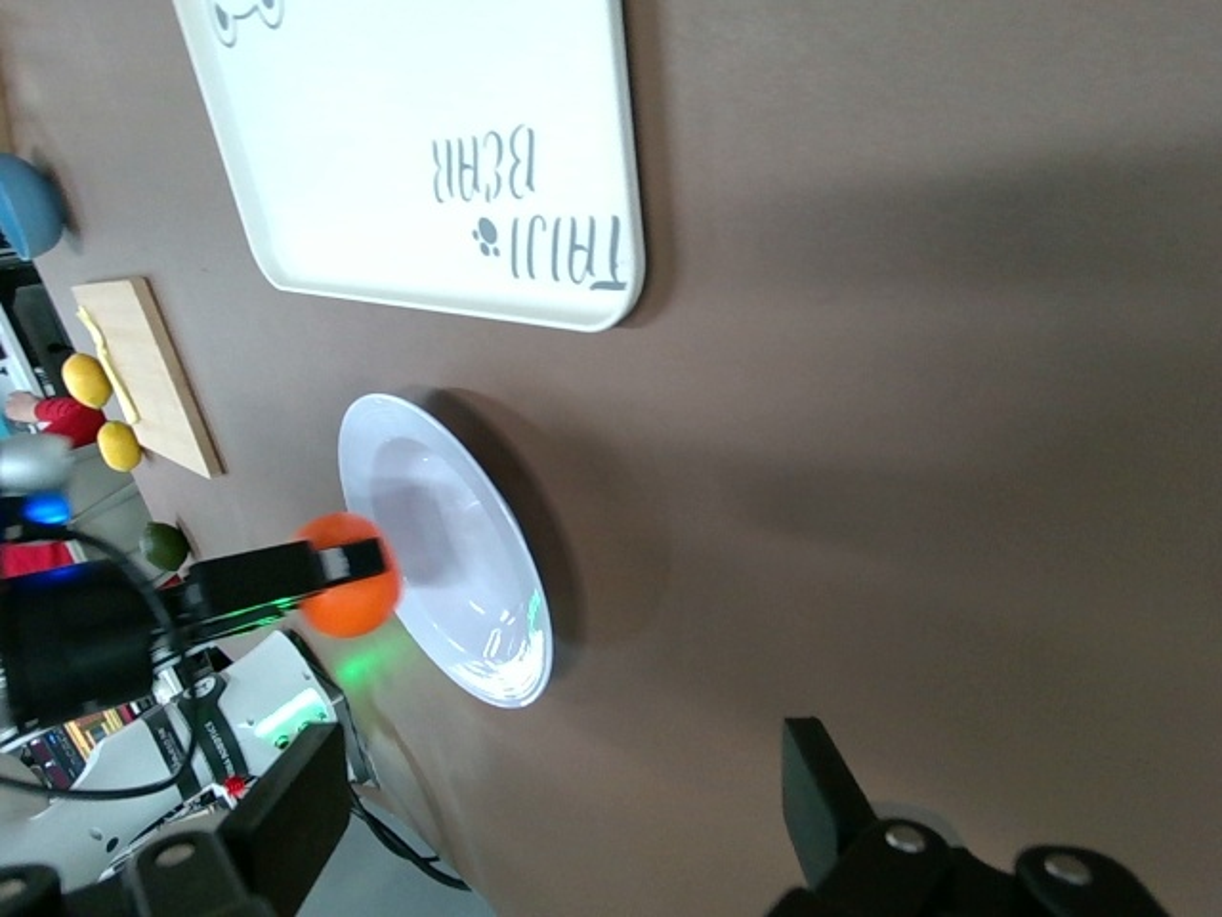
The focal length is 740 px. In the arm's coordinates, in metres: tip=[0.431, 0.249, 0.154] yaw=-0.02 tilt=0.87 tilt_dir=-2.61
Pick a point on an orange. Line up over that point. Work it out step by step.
Orange: at (358, 606)
Where the gripper would land: (894, 470)
Error right in the image ≈ -0.292 m
Error up in the image ≈ -0.187 m
Image right, in the arm's axes = (cos(yaw), sin(yaw)) = (cos(-0.02), sin(-0.02)) = (1.000, -0.020)
Image up, in the arm's axes = (-sin(yaw), cos(yaw)) = (0.020, 1.000)
Move = error right × image right + error up × image up = -0.292 × (1.000, -0.020) + (-0.187) × (0.020, 1.000) = (-0.296, -0.181) m
Target = tip + move = (0.431, 0.249) + (-0.296, -0.181) = (0.135, 0.068) m
Distance to move = √((-0.296)² + (-0.181)²) = 0.347 m
Lined up before moving (within 0.02 m)? 0.347 ≥ 0.02, so no
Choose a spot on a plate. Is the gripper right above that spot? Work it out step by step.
Plate: at (472, 606)
Where the gripper would land: (894, 470)
Error right in the image ≈ -0.260 m
Error up in the image ≈ -0.208 m
Image right, in the arm's axes = (cos(yaw), sin(yaw)) = (cos(-0.02), sin(-0.02)) = (1.000, -0.020)
Image up, in the arm's axes = (-sin(yaw), cos(yaw)) = (0.020, 1.000)
Move = error right × image right + error up × image up = -0.260 × (1.000, -0.020) + (-0.208) × (0.020, 1.000) = (-0.264, -0.203) m
Target = tip + move = (0.431, 0.249) + (-0.264, -0.203) = (0.167, 0.046) m
Distance to move = √((-0.264)² + (-0.203)²) = 0.333 m
Lined up (within 0.02 m)? 0.333 ≥ 0.02, so no
